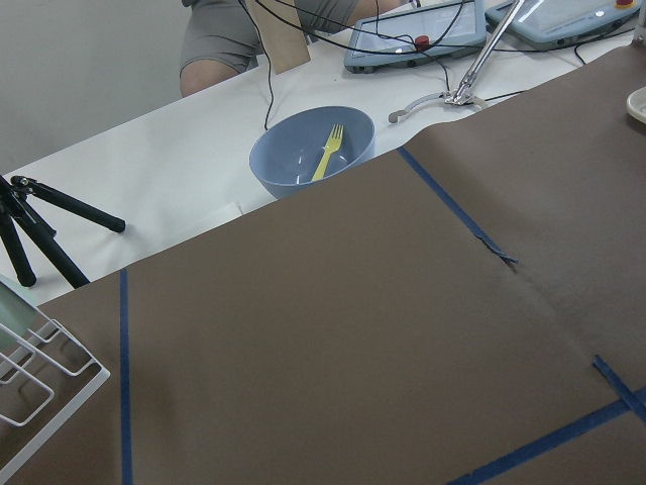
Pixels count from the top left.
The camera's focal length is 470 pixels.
What is the depth separation between the spot at pixel x=541, y=293 and the spot at pixel x=330, y=283, the farther of the two? In cm, please.
7.4cm
What is the depth separation between the spot at pixel x=483, y=416 and the spot at pixel x=510, y=293, the farther of the two? In cm, please.
6.8cm
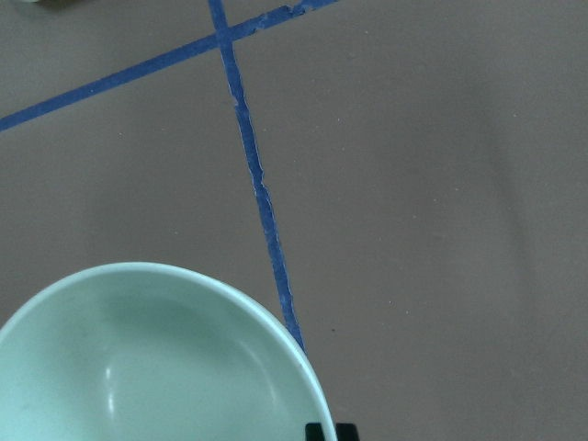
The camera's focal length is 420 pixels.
What is the depth separation between the spot at pixel x=41, y=334 and the spot at pixel x=390, y=252, the farther of the two? In cm, please.
9.9cm
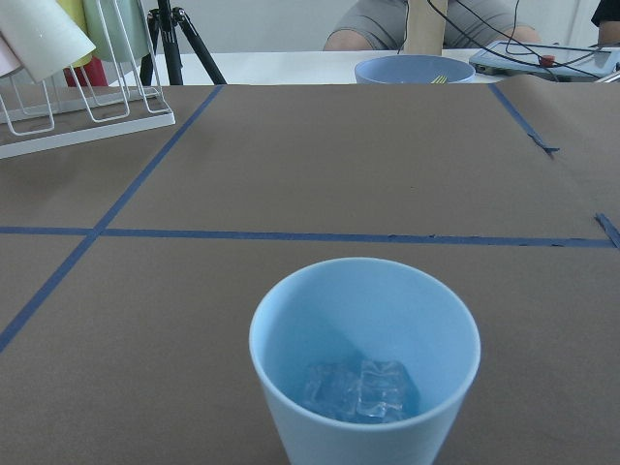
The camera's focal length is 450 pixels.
What is the depth separation between the spot at pixel x=402, y=294 and the spot at pixel x=579, y=404, the farther of the two? In cm, please.
3.8cm
